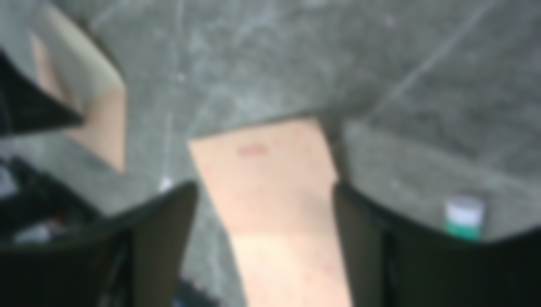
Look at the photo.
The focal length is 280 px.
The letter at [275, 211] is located 0.111 meters from the end effector's fingertips.
